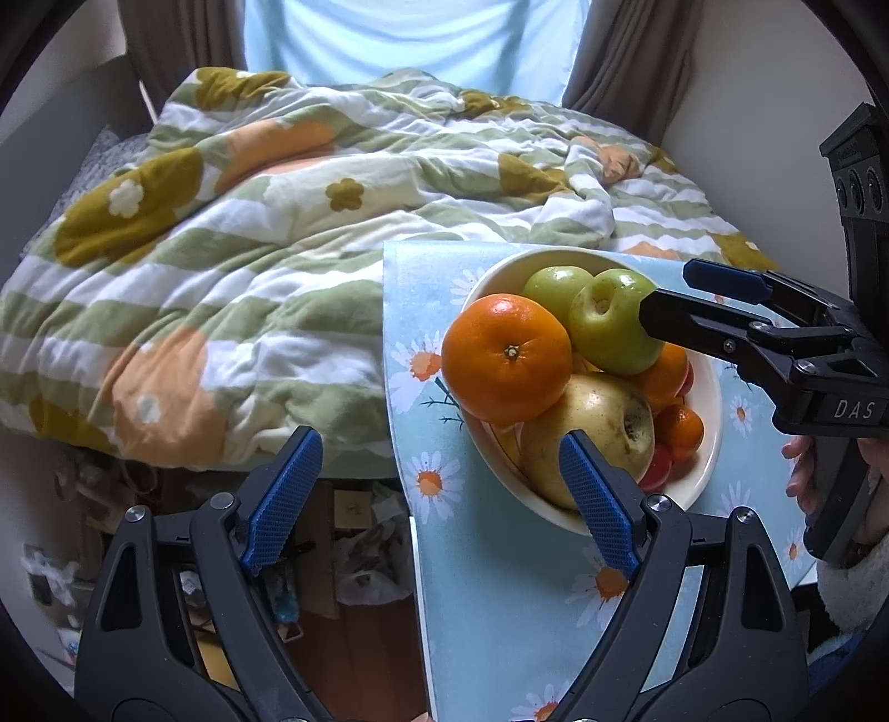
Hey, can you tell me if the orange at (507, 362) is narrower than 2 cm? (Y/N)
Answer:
N
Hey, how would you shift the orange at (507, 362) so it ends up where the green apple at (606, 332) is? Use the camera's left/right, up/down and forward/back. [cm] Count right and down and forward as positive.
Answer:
5.1, -1.2, 1.5
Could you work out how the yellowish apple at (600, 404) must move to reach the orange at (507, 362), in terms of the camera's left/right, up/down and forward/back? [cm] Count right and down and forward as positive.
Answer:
-4.4, -2.0, -0.6
